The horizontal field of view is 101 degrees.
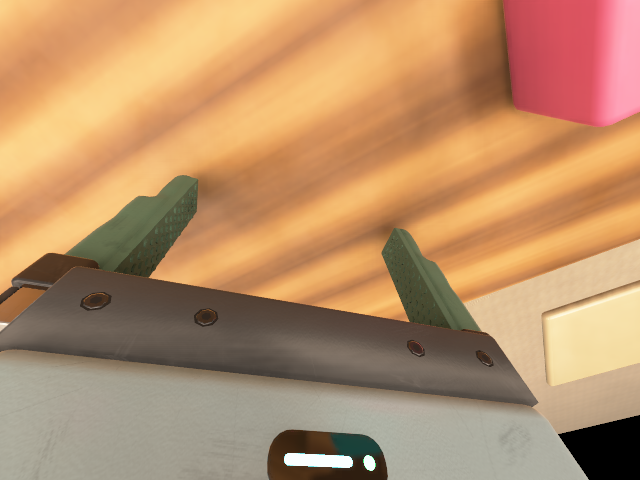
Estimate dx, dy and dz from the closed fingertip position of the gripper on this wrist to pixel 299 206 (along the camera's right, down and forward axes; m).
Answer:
(0.000, -0.008, 0.006)

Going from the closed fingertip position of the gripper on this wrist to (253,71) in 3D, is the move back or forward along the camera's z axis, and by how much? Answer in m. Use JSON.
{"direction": "back", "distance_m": 0.033}

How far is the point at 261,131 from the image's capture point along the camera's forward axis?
0.133m

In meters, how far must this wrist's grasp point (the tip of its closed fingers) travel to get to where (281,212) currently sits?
0.014

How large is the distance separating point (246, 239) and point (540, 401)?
130.32 inches

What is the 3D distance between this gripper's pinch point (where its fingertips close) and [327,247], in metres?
0.033

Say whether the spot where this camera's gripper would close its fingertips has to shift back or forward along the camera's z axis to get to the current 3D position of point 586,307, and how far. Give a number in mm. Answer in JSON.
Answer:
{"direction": "forward", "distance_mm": 58}

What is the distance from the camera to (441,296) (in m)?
0.111

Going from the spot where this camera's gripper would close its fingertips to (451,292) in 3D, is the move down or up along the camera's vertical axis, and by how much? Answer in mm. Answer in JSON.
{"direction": "down", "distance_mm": 35}

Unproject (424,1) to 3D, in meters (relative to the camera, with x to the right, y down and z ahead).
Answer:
(0.043, -0.098, 0.109)

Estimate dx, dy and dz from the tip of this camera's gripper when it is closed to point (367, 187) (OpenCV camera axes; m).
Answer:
(0.039, -0.019, 0.001)

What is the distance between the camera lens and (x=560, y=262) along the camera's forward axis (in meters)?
0.193

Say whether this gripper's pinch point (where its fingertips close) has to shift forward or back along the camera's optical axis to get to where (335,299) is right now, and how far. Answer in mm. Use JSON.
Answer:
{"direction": "forward", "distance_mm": 51}

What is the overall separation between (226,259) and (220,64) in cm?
11.0

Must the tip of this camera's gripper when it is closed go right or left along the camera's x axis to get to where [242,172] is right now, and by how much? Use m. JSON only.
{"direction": "left", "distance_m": 0.031}

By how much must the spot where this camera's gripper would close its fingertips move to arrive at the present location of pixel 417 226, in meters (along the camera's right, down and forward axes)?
(0.074, 0.003, 0.018)

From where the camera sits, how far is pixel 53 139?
0.130 meters

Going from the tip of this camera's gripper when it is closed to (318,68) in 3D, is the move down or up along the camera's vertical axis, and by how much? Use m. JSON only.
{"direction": "up", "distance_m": 0.066}

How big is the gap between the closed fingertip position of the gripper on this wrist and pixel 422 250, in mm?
89

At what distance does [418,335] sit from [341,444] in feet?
0.120
